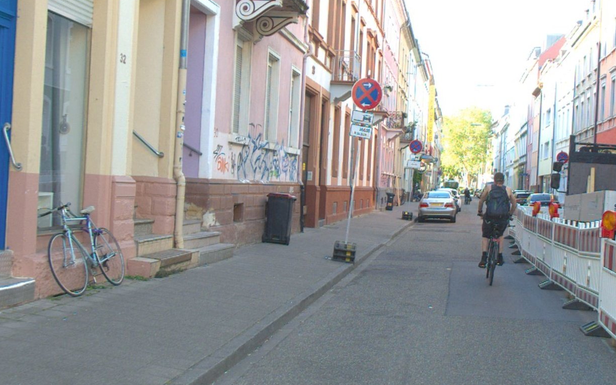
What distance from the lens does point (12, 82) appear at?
8.11 metres

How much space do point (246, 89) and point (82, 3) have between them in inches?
268

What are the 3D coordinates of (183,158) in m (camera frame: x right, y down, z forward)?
(-2.11, -0.56, 13.88)

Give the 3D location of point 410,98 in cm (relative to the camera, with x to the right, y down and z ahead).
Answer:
(864, -754, 6810)

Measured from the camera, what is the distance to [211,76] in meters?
13.8

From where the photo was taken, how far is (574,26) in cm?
5887

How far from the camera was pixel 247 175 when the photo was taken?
1626 centimetres

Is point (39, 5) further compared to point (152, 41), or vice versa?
point (152, 41)

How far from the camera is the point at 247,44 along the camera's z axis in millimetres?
16102

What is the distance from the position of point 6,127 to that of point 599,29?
44.4 meters

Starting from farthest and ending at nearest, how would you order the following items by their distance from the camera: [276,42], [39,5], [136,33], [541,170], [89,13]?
1. [541,170]
2. [276,42]
3. [136,33]
4. [89,13]
5. [39,5]

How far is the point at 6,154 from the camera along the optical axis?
8.14 m

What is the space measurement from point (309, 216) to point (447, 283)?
38.1 ft

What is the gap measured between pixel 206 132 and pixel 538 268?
660 centimetres

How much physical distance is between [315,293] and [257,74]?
275 inches

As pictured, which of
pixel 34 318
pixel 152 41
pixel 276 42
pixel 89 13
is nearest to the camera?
pixel 34 318

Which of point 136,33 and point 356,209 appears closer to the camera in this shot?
point 136,33

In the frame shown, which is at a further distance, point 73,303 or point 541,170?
point 541,170

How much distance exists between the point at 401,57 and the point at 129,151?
152ft

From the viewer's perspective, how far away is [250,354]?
7145mm

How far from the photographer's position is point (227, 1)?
14.4 metres

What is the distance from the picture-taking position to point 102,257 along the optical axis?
9286 millimetres

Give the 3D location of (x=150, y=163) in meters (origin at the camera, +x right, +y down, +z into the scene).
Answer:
(-2.30, -0.40, 11.98)
